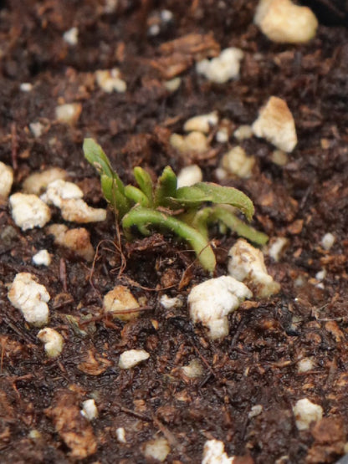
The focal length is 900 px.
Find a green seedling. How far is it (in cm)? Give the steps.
Pixel: (174, 206)
Edges: (85, 157), (266, 239)
Apparent span = √((266 - 85)² + (239 - 157)²) = 199 px
True span ≈ 1.6 cm
Depth = focal length · true span / apparent span = 900 · 1.6 / 199 = 7.2 cm
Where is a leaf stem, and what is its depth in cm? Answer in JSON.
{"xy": [173, 226], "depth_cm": 7.4}
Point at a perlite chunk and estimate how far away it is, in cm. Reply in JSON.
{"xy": [217, 303], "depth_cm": 7.2}
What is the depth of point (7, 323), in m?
0.072
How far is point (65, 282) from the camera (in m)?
0.075
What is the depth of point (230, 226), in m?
0.078
